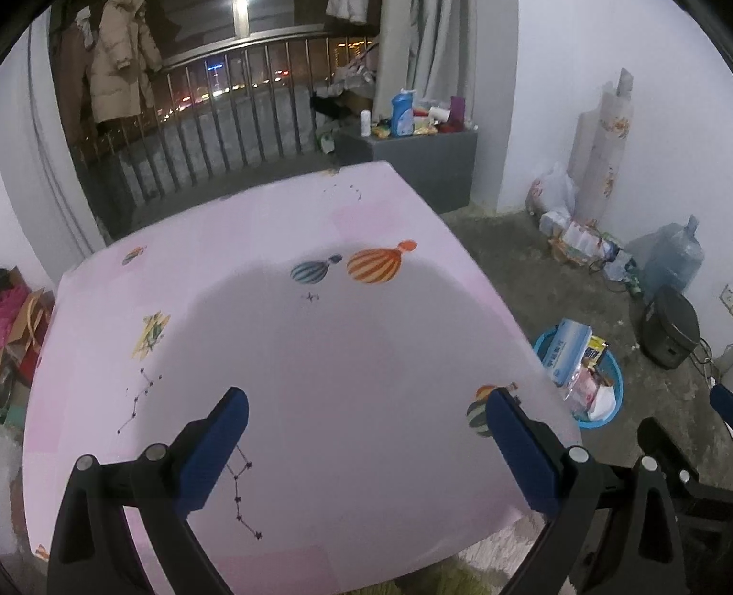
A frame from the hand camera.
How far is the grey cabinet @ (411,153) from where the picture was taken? 1025 millimetres
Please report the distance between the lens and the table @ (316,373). 227 millimetres
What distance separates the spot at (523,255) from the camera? 1092 millimetres
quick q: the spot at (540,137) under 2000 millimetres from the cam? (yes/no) Yes
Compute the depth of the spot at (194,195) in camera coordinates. 1791 millimetres
